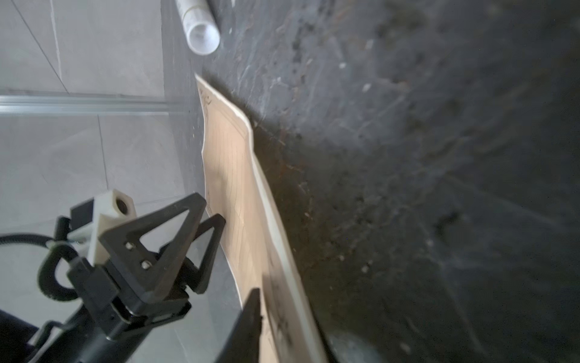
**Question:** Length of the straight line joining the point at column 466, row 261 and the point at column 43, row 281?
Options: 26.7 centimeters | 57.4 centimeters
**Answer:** 26.7 centimeters

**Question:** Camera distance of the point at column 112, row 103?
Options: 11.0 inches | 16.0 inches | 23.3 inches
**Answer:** 23.3 inches

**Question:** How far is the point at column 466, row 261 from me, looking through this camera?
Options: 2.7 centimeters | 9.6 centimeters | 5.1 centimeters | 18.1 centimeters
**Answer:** 5.1 centimeters

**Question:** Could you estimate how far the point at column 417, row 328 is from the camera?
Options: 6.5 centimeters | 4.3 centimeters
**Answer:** 6.5 centimeters

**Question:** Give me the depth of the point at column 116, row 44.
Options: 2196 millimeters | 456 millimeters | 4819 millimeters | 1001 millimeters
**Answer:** 456 millimeters

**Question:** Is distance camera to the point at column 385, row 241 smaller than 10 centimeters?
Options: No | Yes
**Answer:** Yes

